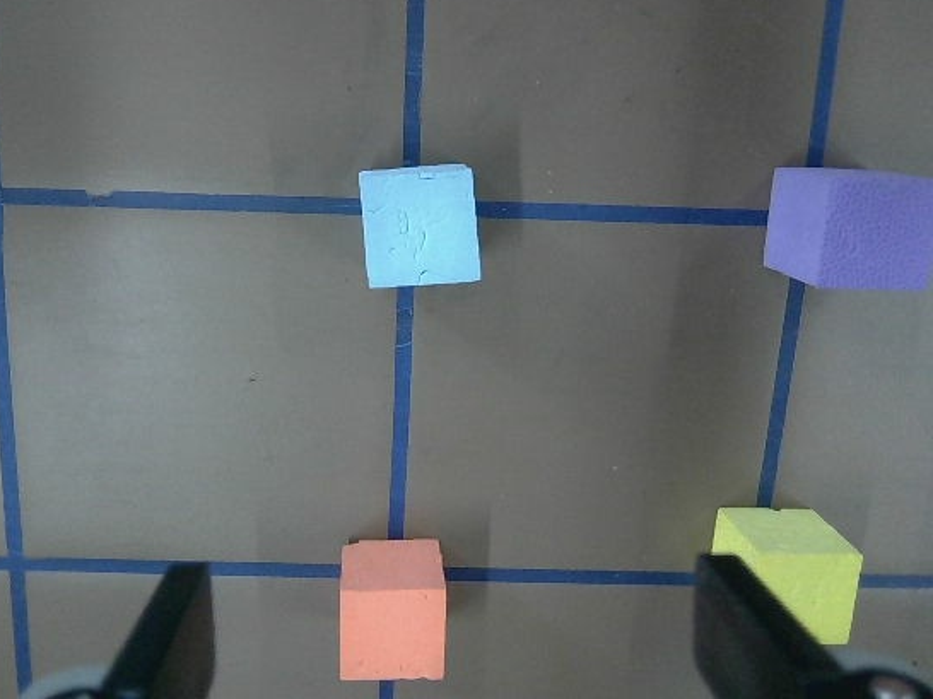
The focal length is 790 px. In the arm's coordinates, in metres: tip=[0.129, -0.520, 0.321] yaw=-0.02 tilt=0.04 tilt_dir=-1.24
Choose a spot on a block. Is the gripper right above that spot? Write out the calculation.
Block: pixel (392, 578)
Where the gripper would land: (403, 305)
Gap right in the picture ~ -0.011 m
Gap up in the picture ~ -0.158 m
Picture right, in the arm's axes = (cos(yaw), sin(yaw)) = (cos(-0.02), sin(-0.02)) = (1.000, -0.020)
Picture up, in the arm's axes = (-sin(yaw), cos(yaw)) = (0.020, 1.000)
Move = gap right * picture right + gap up * picture up = -0.011 * (1.000, -0.020) + (-0.158) * (0.020, 1.000) = (-0.014, -0.158) m
Target = tip + move = (0.129, -0.520) + (-0.014, -0.158) = (0.115, -0.678) m
Length of the move = sqrt((-0.014)**2 + (-0.158)**2) = 0.159 m
Lined up (within 0.02 m)? 0.159 >= 0.02, so no
